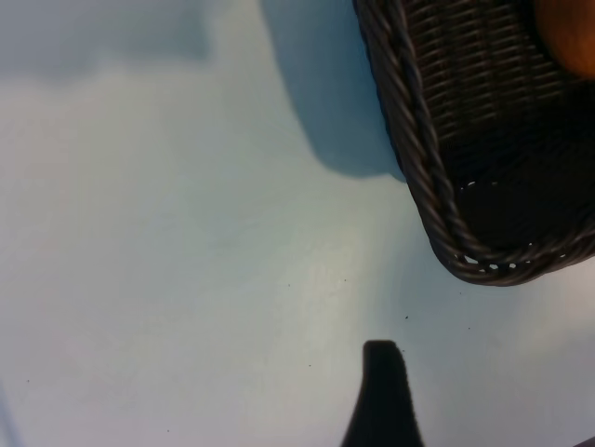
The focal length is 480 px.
I'm wondering how far the orange at (567, 32) is from point (6, 181).
A. 399 mm
B. 276 mm
C. 191 mm
Answer: B
From the camera, how far is the orange at (567, 32)?
A. 145 mm
B. 233 mm
Answer: B
Report the depth value at point (295, 28).
A. 238 mm
B. 146 mm
Answer: A
What's the z-distance of point (528, 211) from the camera?
A. 226 mm
B. 25 mm
C. 52 mm
D. 109 mm
Answer: A
how far apart point (509, 306) and point (295, 28)
A. 83 mm
B. 354 mm
C. 135 mm
D. 218 mm
Answer: D
Which sits closer to the camera, point (183, 257) or point (509, 306), in this frame?
A. point (509, 306)
B. point (183, 257)
Answer: B
What's the z-distance of point (61, 122) from the camera?
A. 133 mm
B. 226 mm
Answer: B
